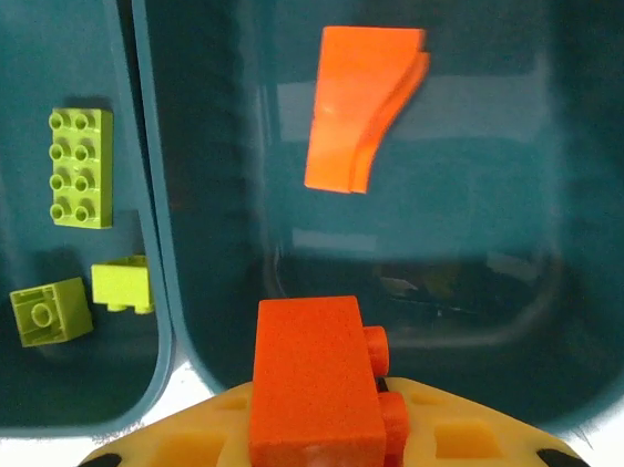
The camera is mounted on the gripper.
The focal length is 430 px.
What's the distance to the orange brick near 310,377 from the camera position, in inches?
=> 3.0 in
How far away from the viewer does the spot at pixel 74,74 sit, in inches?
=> 9.5 in
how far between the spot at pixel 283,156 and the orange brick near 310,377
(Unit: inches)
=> 5.9 in
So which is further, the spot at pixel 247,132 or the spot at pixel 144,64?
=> The spot at pixel 247,132
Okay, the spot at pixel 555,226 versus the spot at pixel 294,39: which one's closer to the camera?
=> The spot at pixel 555,226
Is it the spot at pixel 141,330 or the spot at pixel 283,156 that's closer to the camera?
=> The spot at pixel 283,156
